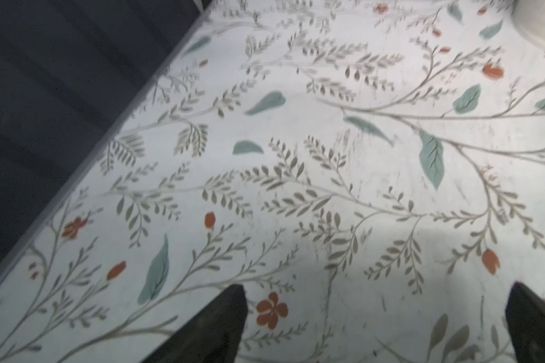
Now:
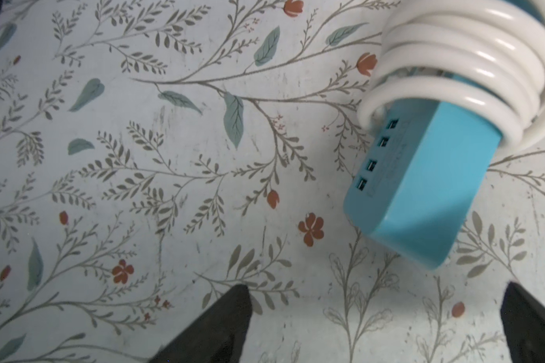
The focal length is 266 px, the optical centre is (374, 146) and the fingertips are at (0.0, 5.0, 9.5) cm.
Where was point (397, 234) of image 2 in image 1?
out of view
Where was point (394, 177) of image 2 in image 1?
out of view
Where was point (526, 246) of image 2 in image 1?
out of view
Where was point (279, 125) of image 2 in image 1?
[490, 176]
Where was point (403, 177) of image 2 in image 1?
out of view
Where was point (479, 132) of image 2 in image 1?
out of view
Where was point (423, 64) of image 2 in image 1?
out of view
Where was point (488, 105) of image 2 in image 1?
out of view
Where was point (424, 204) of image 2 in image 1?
out of view
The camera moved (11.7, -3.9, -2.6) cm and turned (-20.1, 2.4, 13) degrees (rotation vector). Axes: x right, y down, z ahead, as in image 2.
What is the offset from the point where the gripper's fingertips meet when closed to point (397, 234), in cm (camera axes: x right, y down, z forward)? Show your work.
Same point in image 1: out of view, so can't triangulate
Depth by eye ≈ 9.0 cm
Right of the camera ≈ 0.8 cm
Down from the camera ≈ 2.8 cm
Offset = (right, down, depth) − fingertips = (0.8, 2.8, 9.0) − (0.0, 5.0, 9.5) = (0.8, -2.2, -0.5) cm
Between the fingers? no
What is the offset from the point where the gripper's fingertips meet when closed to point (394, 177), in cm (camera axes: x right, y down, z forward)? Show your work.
Same point in image 1: out of view, so can't triangulate
Depth by eye ≈ 9.6 cm
Right of the camera = (x − centre x) × depth / focal length = (394 − 374) × 9.6 / 266 = 0.7 cm
Down from the camera = (y − centre y) × depth / focal length = (177 − 146) × 9.6 / 266 = 1.1 cm
Offset = (right, down, depth) − fingertips = (0.7, 1.1, 9.6) − (0.0, 5.0, 9.5) = (0.7, -3.9, 0.1) cm
Between the fingers? no
